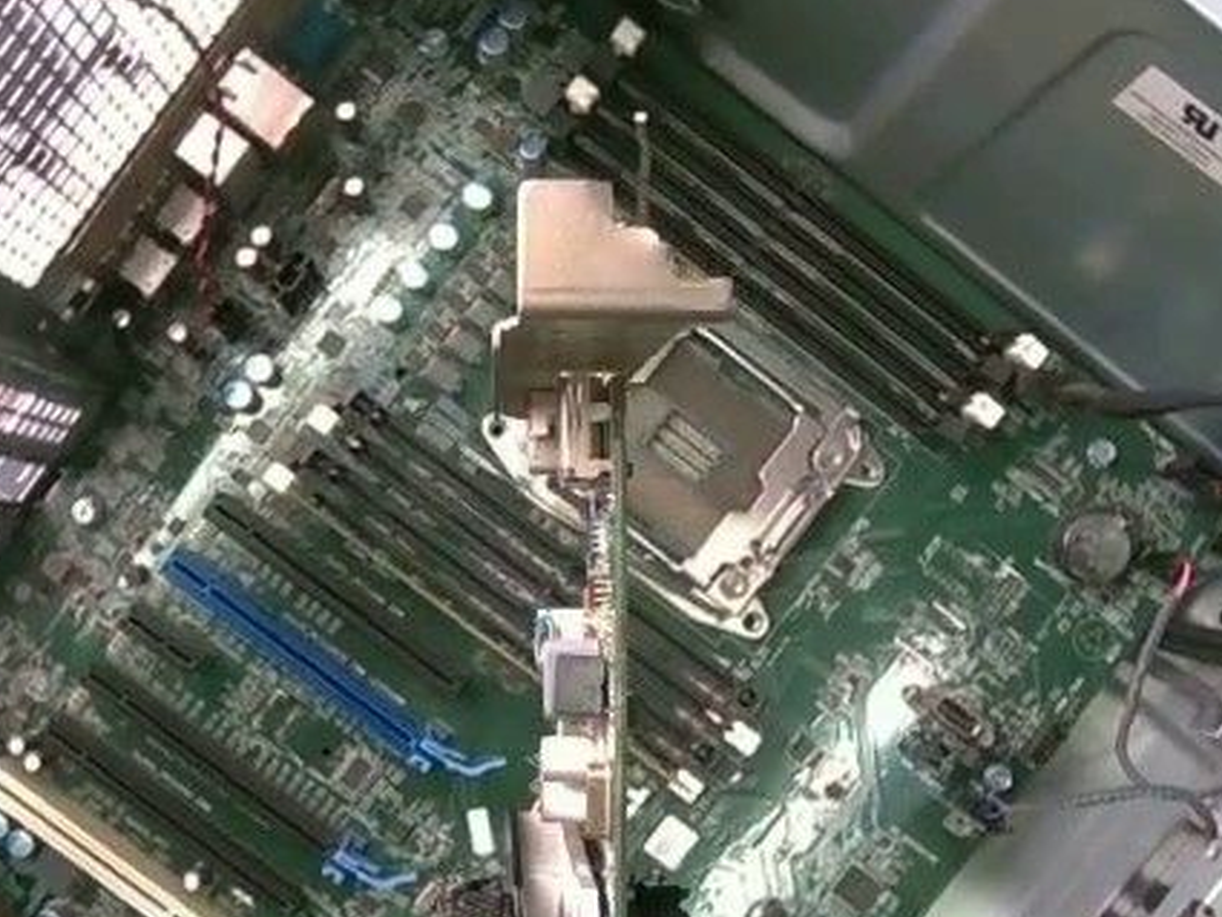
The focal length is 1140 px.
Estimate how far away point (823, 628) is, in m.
0.334
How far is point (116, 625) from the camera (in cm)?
33.4
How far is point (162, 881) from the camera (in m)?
0.328
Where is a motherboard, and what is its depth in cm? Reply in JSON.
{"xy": [228, 722], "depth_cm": 33.5}
